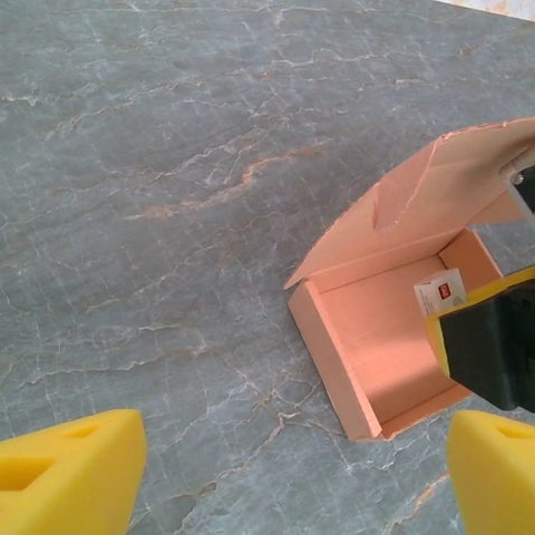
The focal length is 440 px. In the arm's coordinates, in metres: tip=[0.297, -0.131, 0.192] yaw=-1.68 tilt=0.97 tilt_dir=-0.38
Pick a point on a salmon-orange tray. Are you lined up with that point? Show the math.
Salmon-orange tray: at (379, 340)
Going straight down, the gripper lands at: (188, 467)
Error right in the picture ≈ 0.129 m
Error up in the picture ≈ 0.085 m
Picture right, in the arm's axes = (cos(yaw), sin(yaw)) = (cos(-1.68), sin(-1.68)) = (-0.109, -0.994)
Picture up, in the arm's axes = (-sin(yaw), cos(yaw)) = (0.994, -0.109)
Move = error right × picture right + error up × picture up = 0.129 × (-0.109, -0.994) + 0.085 × (0.994, -0.109) = (0.070, -0.137) m
Goal = tip + move = (0.297, -0.131) + (0.070, -0.137) = (0.367, -0.268) m
Distance to move = √(0.070² + (-0.137)²) = 0.154 m
Lined up (within 0.02 m)? 0.154 ≥ 0.02, so no
